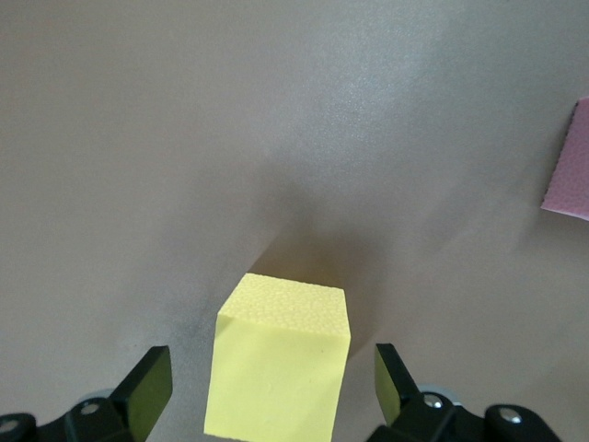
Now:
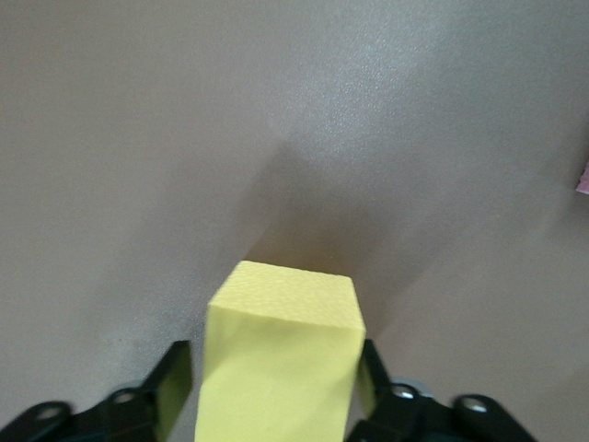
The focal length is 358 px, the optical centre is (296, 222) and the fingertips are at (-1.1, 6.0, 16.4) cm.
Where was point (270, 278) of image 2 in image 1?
[271, 290]
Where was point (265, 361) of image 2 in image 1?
[263, 363]
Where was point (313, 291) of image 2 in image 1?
[309, 302]
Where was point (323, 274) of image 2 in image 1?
[319, 286]
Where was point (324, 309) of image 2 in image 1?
[317, 319]
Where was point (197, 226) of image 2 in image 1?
[206, 242]
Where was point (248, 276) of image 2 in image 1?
[251, 288]
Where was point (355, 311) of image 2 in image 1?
[344, 321]
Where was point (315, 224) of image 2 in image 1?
[309, 240]
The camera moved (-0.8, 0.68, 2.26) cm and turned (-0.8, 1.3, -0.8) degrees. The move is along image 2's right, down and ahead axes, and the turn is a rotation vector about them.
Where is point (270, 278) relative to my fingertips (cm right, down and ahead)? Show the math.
Same point in image 1: (271, 290)
Lens distortion: small
Without the rotation = (271, 290) rotated by (0.8, -1.3, 0.8) degrees = (262, 285)
Parallax in x = 262 - 270 = -8 px, too small to triangulate
Depth by eye ≈ 16.8 cm
Right of the camera = (x - centre x) · depth / focal length = (270 - 296) · 16.8 / 358 = -1.2 cm
Down from the camera = (y - centre y) · depth / focal length = (278 - 222) · 16.8 / 358 = 2.6 cm
Offset = (right, down, depth) - fingertips = (-1.2, 2.6, 16.8) - (-1.1, 6.0, 16.4) = (-0.1, -3.4, 0.4) cm
If I closed now, would that point be between the fingertips? no
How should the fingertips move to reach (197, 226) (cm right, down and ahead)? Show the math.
Same point in image 1: (206, 242)
Lens distortion: small, but there's too little parallax to triangulate reliably
Depth by eye ≈ 19.0 cm
Right of the camera = (x - centre x) · depth / focal length = (197 - 296) · 19.0 / 358 = -5.3 cm
Down from the camera = (y - centre y) · depth / focal length = (226 - 222) · 19.0 / 358 = 0.2 cm
Offset = (right, down, depth) - fingertips = (-5.3, 0.2, 19.0) - (-1.1, 6.0, 16.4) = (-4.2, -5.8, 2.6) cm
If I closed now, would that point be between the fingertips? no
